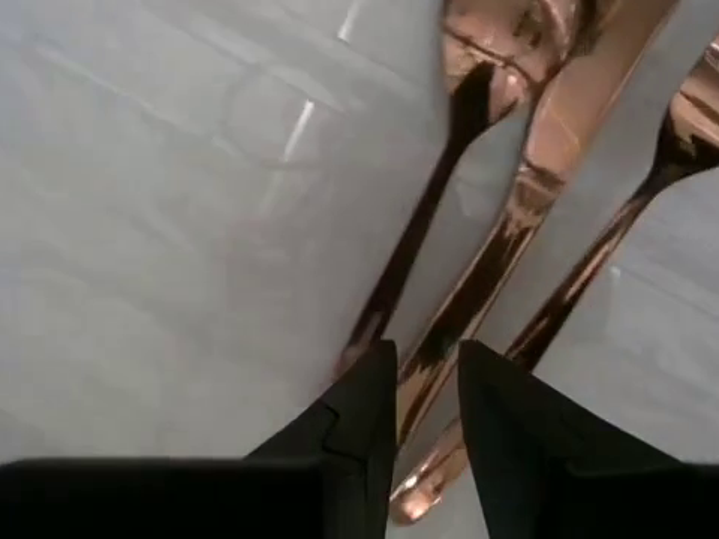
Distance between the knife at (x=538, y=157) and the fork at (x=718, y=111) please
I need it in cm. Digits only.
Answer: 4.7
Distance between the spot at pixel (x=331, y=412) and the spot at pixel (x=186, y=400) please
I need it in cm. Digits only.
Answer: 8.8
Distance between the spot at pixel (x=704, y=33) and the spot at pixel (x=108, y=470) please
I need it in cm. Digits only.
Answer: 14.9
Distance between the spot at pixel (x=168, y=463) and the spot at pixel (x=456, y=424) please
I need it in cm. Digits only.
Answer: 11.2
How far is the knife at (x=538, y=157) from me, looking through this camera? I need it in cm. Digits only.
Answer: 11.9
